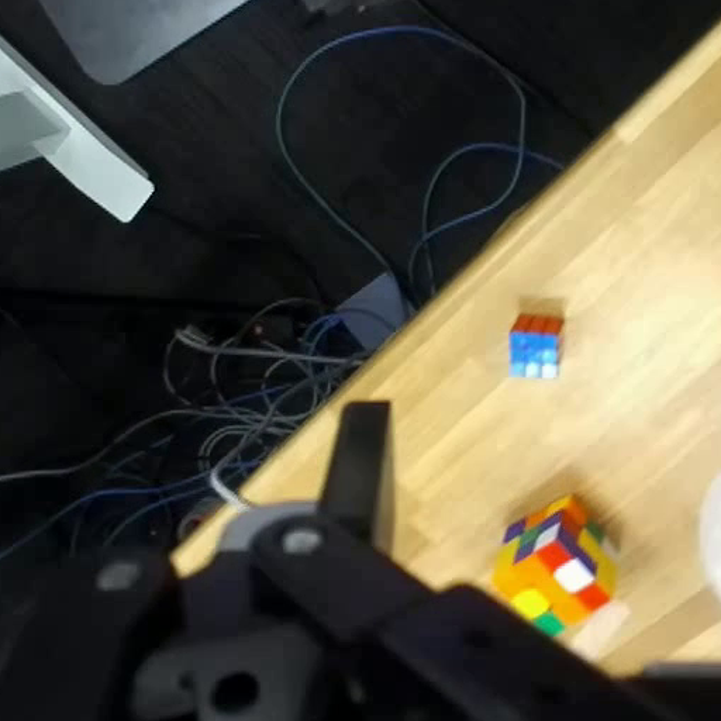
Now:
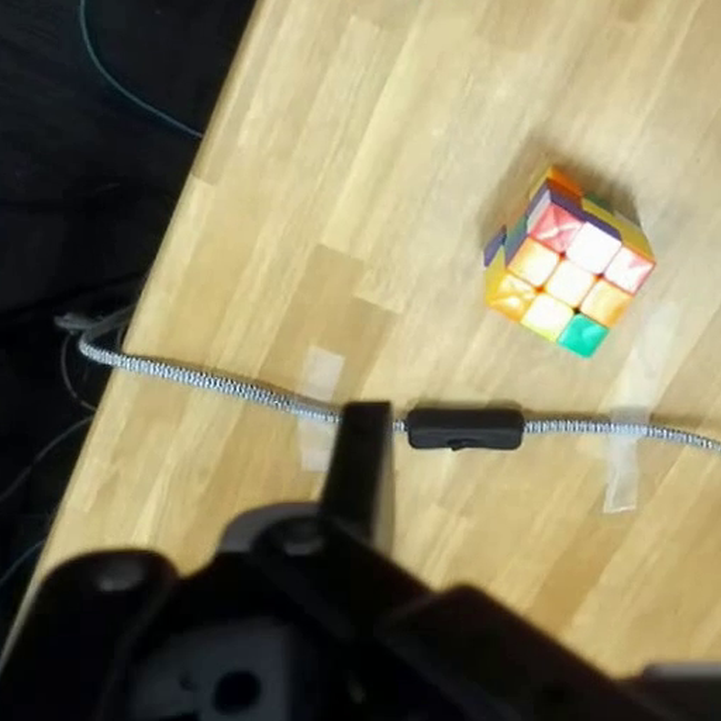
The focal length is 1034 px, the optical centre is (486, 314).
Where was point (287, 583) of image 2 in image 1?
on the gripper
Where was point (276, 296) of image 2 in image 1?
hidden
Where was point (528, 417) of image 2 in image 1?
hidden
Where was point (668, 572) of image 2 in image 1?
out of view
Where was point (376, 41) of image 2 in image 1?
[481, 378]
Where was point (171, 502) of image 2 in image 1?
hidden
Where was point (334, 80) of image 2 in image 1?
[445, 390]
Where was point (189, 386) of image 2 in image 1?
hidden
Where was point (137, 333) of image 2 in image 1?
[256, 488]
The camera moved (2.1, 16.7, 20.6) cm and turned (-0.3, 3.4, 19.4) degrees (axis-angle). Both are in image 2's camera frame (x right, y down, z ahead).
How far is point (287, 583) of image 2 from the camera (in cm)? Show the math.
Match in image 1: it moves with the camera, so can't triangulate
Depth ≈ 10.8 cm
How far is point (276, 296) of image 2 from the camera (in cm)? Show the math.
Match in image 1: hidden, so can't triangulate
Depth ≈ 51.7 cm
